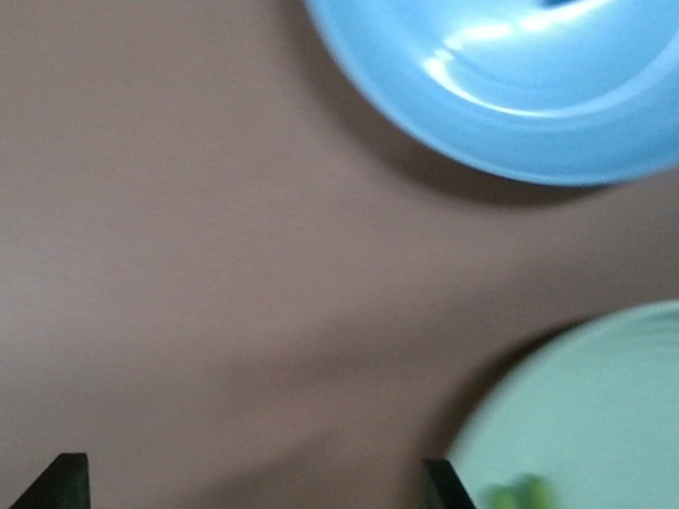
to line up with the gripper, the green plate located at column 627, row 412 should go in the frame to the left.
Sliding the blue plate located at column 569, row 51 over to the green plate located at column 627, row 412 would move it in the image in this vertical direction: down.
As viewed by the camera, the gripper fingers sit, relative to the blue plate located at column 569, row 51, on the left.
